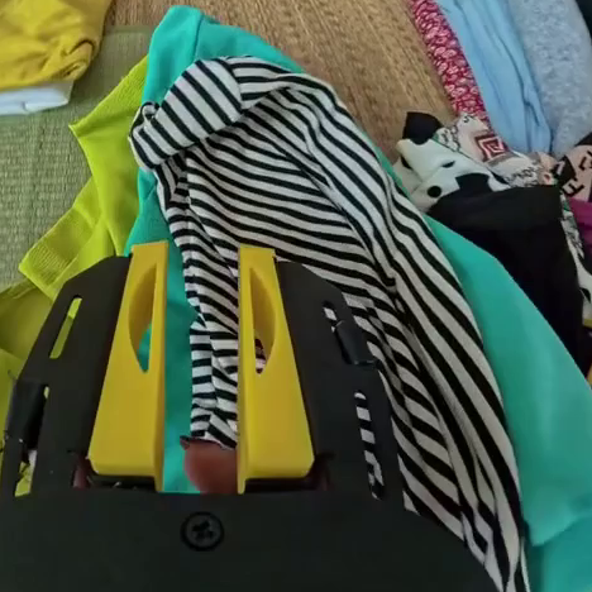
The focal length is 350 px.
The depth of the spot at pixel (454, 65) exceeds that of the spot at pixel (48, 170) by 14.2 cm.
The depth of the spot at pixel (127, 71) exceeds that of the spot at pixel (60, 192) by 4.0 cm.
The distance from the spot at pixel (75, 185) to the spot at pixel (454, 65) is 42.8 cm.
